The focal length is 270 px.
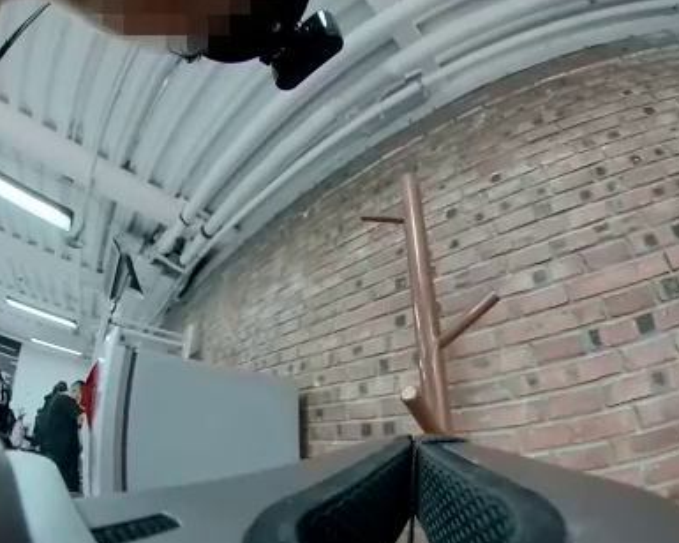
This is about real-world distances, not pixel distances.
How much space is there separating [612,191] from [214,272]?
250.2 centimetres

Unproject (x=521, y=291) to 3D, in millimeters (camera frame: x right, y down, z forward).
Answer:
(419, 41, 524)

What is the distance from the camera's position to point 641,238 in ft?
1.16

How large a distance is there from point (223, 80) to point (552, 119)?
5.359ft

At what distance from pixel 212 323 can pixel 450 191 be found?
68.15 inches

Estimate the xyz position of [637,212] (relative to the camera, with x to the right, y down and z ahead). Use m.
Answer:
(0.670, -0.165, 0.374)

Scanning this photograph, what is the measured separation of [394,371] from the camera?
68.6 centimetres

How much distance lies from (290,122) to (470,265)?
1.43 meters

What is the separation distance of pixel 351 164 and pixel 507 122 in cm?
77.5

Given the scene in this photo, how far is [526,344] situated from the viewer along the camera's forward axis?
0.47 metres

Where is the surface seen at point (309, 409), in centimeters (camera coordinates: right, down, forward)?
(-11.9, 46.8, 85.9)

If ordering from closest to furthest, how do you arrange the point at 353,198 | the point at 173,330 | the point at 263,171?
the point at 353,198, the point at 263,171, the point at 173,330

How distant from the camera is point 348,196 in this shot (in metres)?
1.23

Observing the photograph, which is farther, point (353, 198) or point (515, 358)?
point (353, 198)

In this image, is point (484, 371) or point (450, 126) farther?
point (450, 126)

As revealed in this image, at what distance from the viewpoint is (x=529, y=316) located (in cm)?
48.8

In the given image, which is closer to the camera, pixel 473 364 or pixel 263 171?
pixel 473 364

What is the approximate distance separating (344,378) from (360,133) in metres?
1.22

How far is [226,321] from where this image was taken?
165.5cm

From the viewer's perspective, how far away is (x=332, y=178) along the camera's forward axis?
4.659 feet

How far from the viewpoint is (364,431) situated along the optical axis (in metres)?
0.68

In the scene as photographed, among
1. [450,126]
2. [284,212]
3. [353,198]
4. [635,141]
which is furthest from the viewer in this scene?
[284,212]

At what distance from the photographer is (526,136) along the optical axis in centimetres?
68.4
